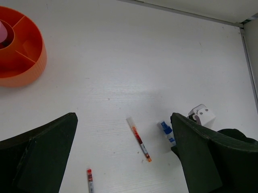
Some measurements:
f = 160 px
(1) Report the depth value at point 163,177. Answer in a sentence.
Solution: That's 460 mm.
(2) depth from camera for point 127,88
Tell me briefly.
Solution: About 473 mm from the camera.
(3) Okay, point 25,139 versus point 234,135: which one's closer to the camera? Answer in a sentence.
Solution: Point 25,139 is nearer the lens.
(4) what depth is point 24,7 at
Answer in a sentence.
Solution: That's 409 mm.
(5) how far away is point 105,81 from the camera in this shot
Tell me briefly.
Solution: Somewhere near 452 mm.
